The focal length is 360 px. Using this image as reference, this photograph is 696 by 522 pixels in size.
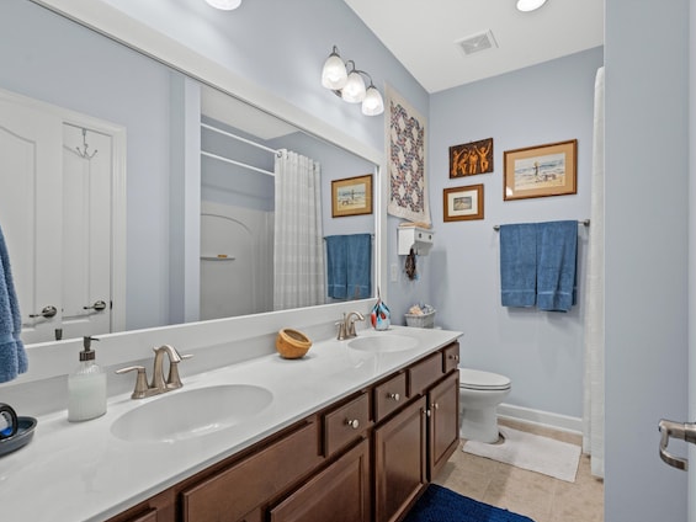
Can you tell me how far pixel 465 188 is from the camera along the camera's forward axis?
2953mm

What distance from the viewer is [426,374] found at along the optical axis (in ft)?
5.56

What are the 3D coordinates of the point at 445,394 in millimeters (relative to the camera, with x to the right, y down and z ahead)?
(510, 702, 1899)

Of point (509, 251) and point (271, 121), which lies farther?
point (509, 251)

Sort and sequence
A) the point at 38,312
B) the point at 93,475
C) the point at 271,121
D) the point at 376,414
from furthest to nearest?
the point at 271,121, the point at 376,414, the point at 38,312, the point at 93,475

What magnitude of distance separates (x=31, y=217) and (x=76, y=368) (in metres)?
0.41

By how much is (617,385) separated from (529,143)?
207 cm

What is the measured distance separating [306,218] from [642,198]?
134cm

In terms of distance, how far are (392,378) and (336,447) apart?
39cm

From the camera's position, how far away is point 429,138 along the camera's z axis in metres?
3.13

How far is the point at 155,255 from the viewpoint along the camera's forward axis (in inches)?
46.6

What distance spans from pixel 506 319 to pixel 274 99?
2.27 m

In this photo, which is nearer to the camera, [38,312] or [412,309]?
[38,312]

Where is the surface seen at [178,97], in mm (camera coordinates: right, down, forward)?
(-594, -570, 1258)

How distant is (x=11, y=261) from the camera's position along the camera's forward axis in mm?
884

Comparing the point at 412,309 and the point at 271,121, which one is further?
the point at 412,309

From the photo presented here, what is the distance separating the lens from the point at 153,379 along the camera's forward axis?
1.08 metres

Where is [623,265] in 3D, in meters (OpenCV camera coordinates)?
(0.86, 0.01, 1.14)

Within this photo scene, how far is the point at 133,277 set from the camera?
1126 millimetres

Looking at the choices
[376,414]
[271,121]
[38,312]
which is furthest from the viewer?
[271,121]

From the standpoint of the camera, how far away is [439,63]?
105 inches

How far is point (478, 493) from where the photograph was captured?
1.88 metres

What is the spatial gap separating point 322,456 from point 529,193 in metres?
2.41
